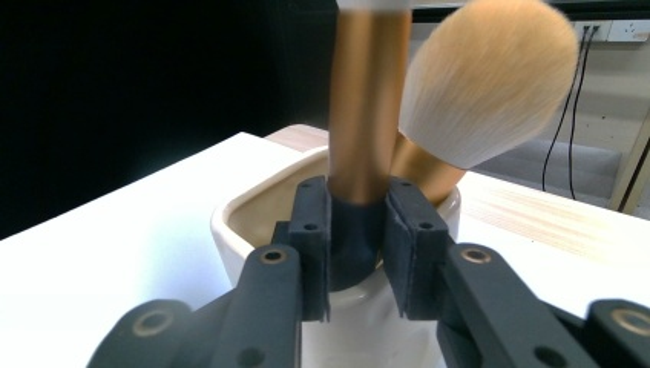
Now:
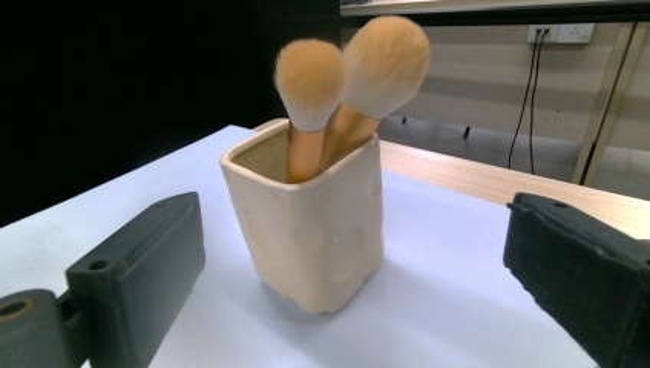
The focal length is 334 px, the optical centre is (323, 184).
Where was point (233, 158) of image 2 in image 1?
[232, 214]
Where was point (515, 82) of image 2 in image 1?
hidden
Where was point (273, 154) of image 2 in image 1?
[290, 201]
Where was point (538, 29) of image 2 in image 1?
[586, 26]
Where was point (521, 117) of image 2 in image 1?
[561, 123]
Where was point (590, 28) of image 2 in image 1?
[648, 25]
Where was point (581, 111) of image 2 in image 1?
[631, 118]
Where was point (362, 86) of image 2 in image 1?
[453, 118]
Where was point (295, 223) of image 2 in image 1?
[326, 344]
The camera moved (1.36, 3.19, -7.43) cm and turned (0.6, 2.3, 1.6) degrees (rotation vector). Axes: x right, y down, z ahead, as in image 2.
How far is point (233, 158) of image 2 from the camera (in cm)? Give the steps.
Same point in image 1: (232, 214)
Lens distortion: small
Without the rotation = (232, 214) rotated by (-0.6, -2.3, -1.6) degrees = (218, 221)
Parallax in y = 221 - 158 = 63 px
Pixels from centre = 221 - 184 = 37 px
Depth = (focal length * move down - pixels from centre * move ahead) / parallax = (334 * 3.19 - 37 * (-7.43)) / 63 = (1065.46 - (-274.91)) / 63 = 1340.37 / 63 = 21.3 cm
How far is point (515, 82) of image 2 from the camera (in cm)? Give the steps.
Same point in image 1: hidden, so can't triangulate
Estimated depth ≈ 118.9 cm
